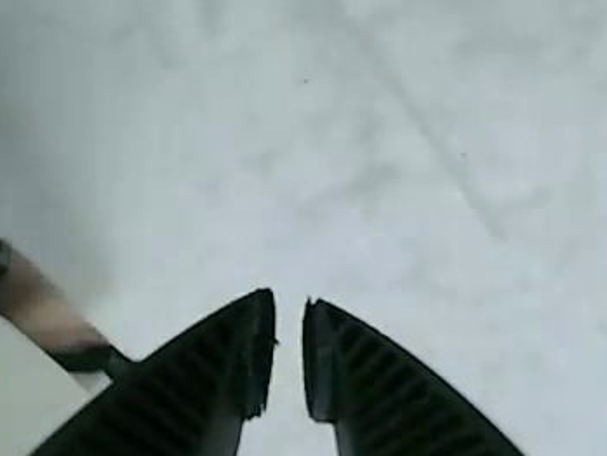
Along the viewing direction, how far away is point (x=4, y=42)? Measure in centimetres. ~19.2 centimetres
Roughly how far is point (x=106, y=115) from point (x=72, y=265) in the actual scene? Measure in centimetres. ~5.1 centimetres
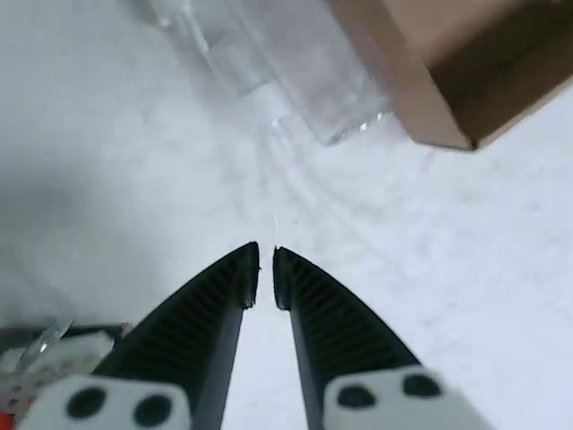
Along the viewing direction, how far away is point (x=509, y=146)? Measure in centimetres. ~25.8 centimetres
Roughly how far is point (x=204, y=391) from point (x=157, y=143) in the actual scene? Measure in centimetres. ~16.0 centimetres
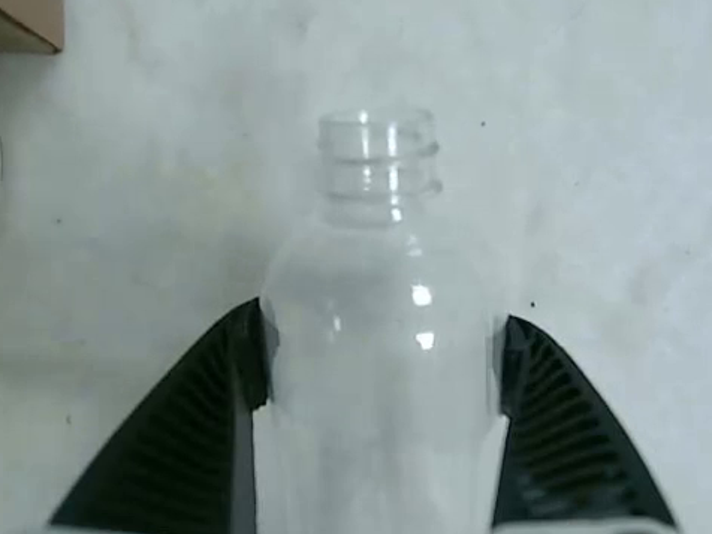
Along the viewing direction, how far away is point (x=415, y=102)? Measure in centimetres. ~15.6 centimetres
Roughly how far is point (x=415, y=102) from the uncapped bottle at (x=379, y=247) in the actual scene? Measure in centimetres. ~3.5 centimetres
